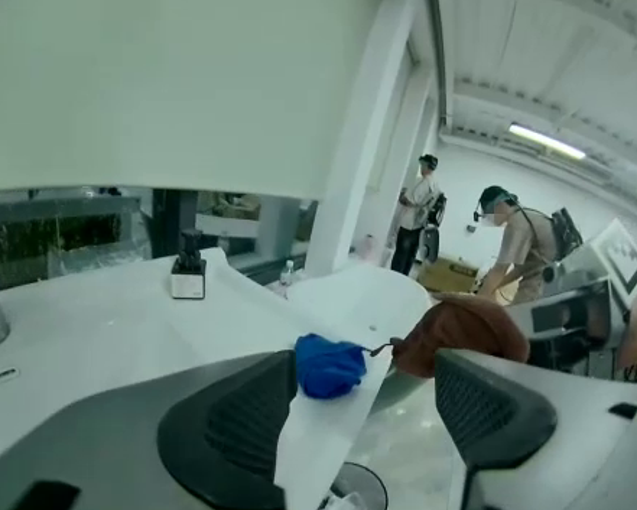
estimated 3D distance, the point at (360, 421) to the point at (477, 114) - 4.18 meters.
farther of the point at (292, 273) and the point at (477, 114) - The point at (477, 114).
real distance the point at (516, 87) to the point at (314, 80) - 2.82 meters.
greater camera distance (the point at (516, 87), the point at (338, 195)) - The point at (516, 87).
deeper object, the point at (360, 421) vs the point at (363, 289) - The point at (363, 289).
